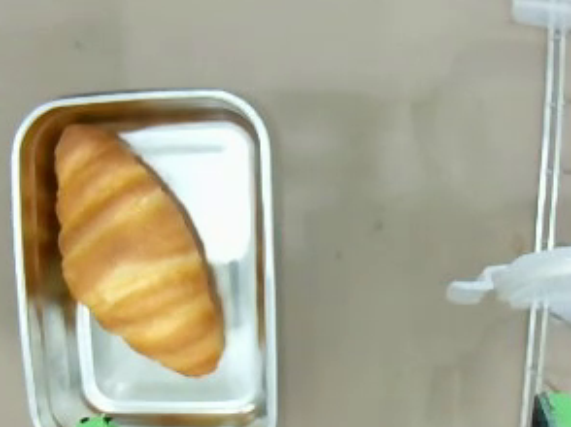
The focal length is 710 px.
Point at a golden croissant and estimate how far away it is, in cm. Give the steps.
Location: (133, 253)
Edges: (84, 127), (170, 367)
Size in the image = √((170 - 84)² + (367 - 127)²) = 255 px
Real size ≈ 13.1 cm
Depth = focal length × real size / size in the image = 710 × 13.1 / 255 = 36.5 cm
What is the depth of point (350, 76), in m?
0.369
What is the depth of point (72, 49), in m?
0.368
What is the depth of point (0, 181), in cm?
37.8
